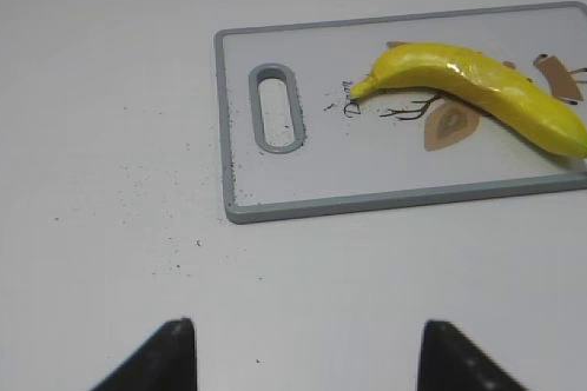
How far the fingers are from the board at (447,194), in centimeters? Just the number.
32.1
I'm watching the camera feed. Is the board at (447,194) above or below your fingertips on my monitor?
above
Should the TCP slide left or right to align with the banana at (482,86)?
right
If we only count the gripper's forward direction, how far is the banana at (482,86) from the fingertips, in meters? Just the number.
0.355
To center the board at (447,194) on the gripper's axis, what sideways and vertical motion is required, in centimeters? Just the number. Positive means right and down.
(10.5, 6.4)
